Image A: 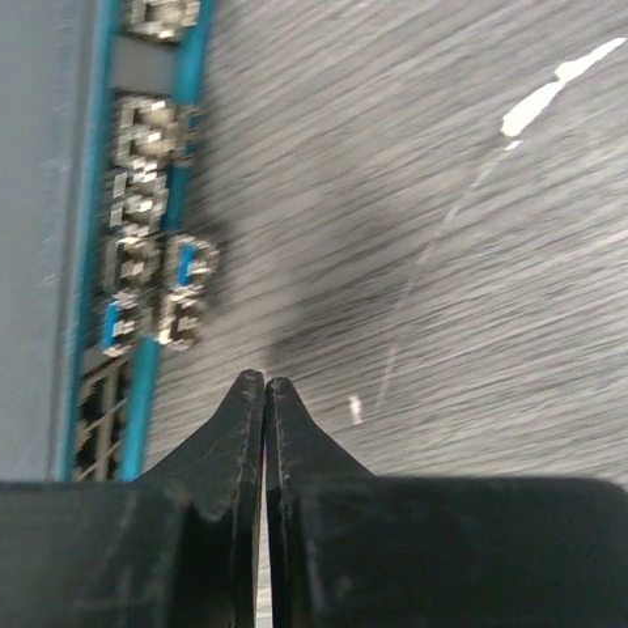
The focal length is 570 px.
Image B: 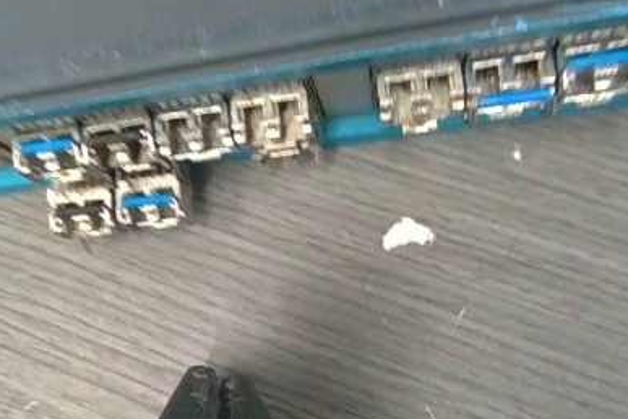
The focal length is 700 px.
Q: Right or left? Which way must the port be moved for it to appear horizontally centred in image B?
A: Left.
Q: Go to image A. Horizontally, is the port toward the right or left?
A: Left.
